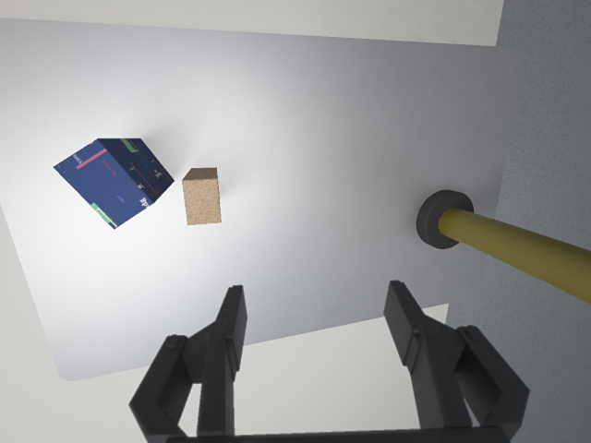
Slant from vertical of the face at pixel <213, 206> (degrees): 90°
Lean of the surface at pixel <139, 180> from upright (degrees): 1°
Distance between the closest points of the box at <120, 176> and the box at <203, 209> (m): 0.019 m
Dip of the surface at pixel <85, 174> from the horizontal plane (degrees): 0°
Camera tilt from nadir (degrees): 22°
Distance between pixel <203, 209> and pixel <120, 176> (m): 0.066 m
